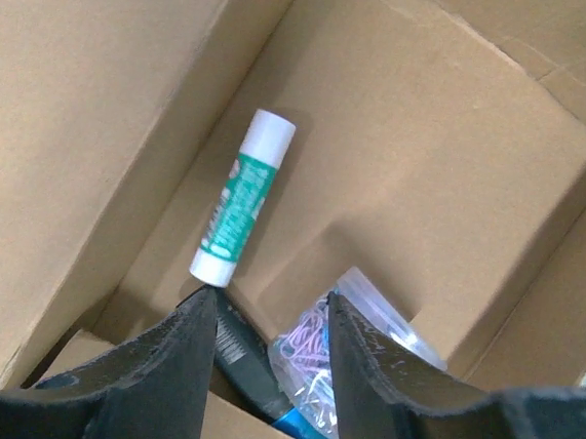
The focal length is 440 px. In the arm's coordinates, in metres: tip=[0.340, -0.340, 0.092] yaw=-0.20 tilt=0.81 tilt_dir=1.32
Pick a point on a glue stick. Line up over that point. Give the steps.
Glue stick: pixel (242, 198)
Where the gripper would land: (270, 272)
Gap right in the picture ≈ -0.012 m
Gap up in the picture ≈ 0.036 m
Picture right, in the arm's axes = (cos(yaw), sin(yaw)) = (cos(-0.20), sin(-0.20)) = (0.980, -0.199)
Picture up, in the arm's axes = (-sin(yaw), cos(yaw)) = (0.199, 0.980)
Move = gap right × picture right + gap up × picture up = -0.012 × (0.980, -0.199) + 0.036 × (0.199, 0.980) = (-0.005, 0.038) m
Goal = tip + move = (0.340, -0.340) + (-0.005, 0.038) = (0.335, -0.302) m
Length of the move = √((-0.005)² + 0.038²) = 0.038 m
Lined up before the move (within 0.02 m)? 0.038 ≥ 0.02, so no
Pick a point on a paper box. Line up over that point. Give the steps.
Paper box: pixel (431, 154)
Where the gripper would land: (270, 272)
Gap right in the picture ≈ 0.078 m
Gap up in the picture ≈ 0.060 m
Picture right, in the arm's axes = (cos(yaw), sin(yaw)) = (cos(-0.20), sin(-0.20)) = (0.980, -0.199)
Picture up, in the arm's axes = (-sin(yaw), cos(yaw)) = (0.199, 0.980)
Move = gap right × picture right + gap up × picture up = 0.078 × (0.980, -0.199) + 0.060 × (0.199, 0.980) = (0.088, 0.043) m
Goal = tip + move = (0.340, -0.340) + (0.088, 0.043) = (0.428, -0.297) m
Length of the move = √(0.088² + 0.043²) = 0.098 m
Lined up before the move (within 0.02 m)? 0.098 ≥ 0.02, so no
